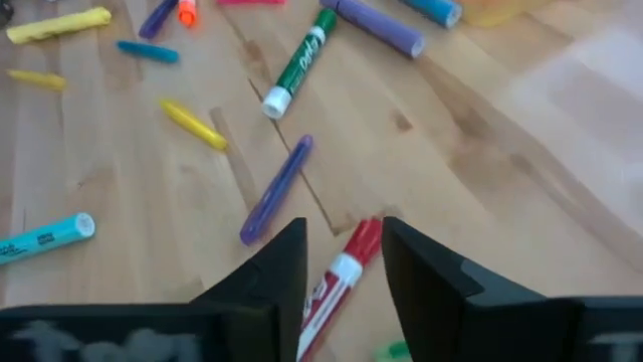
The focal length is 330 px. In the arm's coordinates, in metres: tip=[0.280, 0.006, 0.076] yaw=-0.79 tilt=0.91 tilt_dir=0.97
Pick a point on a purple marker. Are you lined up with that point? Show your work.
Purple marker: at (275, 187)
Spot straight below the gripper: (375, 288)
Error right in the image ≈ -0.060 m
Error up in the image ≈ 0.067 m
Image right, in the arm's axes = (cos(yaw), sin(yaw)) = (cos(-0.79), sin(-0.79)) = (0.704, -0.710)
Image up, in the arm's axes = (-sin(yaw), cos(yaw)) = (0.710, 0.704)
Move = error right · image right + error up · image up = -0.060 · (0.704, -0.710) + 0.067 · (0.710, 0.704) = (0.005, 0.090) m
New position = tip + move = (0.280, 0.006) + (0.005, 0.090) = (0.285, 0.096) m
Length of the move = √(0.005² + 0.090²) = 0.090 m
Lined up (within 0.02 m)? 0.090 ≥ 0.02, so no
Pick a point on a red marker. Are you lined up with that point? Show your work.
Red marker: at (340, 277)
Spot straight below the gripper: (375, 288)
Error right in the image ≈ -0.018 m
Error up in the image ≈ 0.005 m
Image right, in the arm's axes = (cos(yaw), sin(yaw)) = (cos(-0.79), sin(-0.79)) = (0.704, -0.710)
Image up, in the arm's axes = (-sin(yaw), cos(yaw)) = (0.710, 0.704)
Move = error right · image right + error up · image up = -0.018 · (0.704, -0.710) + 0.005 · (0.710, 0.704) = (-0.009, 0.016) m
New position = tip + move = (0.280, 0.006) + (-0.009, 0.016) = (0.271, 0.022) m
Length of the move = √((-0.009)² + 0.016²) = 0.018 m
Lined up (within 0.02 m)? 0.018 < 0.02, so yes
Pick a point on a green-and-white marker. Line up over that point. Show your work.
Green-and-white marker: at (298, 61)
Spot straight below the gripper: (375, 288)
Error right in the image ≈ -0.046 m
Error up in the image ≈ 0.177 m
Image right, in the arm's axes = (cos(yaw), sin(yaw)) = (cos(-0.79), sin(-0.79)) = (0.704, -0.710)
Image up, in the arm's axes = (-sin(yaw), cos(yaw)) = (0.710, 0.704)
Move = error right · image right + error up · image up = -0.046 · (0.704, -0.710) + 0.177 · (0.710, 0.704) = (0.093, 0.157) m
New position = tip + move = (0.280, 0.006) + (0.093, 0.157) = (0.373, 0.163) m
Length of the move = √(0.093² + 0.157²) = 0.182 m
Lined up before moving (within 0.02 m)? 0.182 ≥ 0.02, so no
